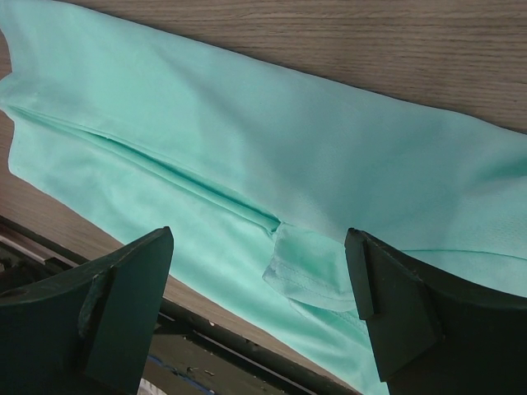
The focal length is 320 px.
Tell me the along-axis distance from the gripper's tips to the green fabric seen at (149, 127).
15.2 centimeters
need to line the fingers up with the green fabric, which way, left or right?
left
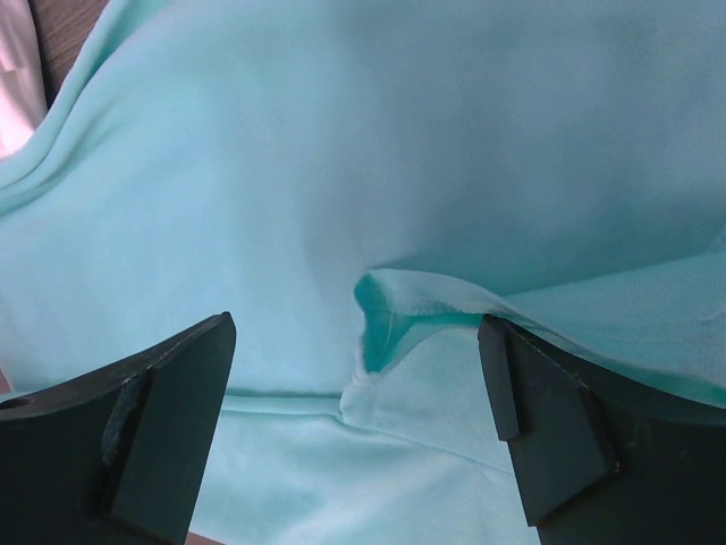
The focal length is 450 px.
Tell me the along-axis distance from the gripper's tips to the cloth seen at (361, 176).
5.4 centimeters
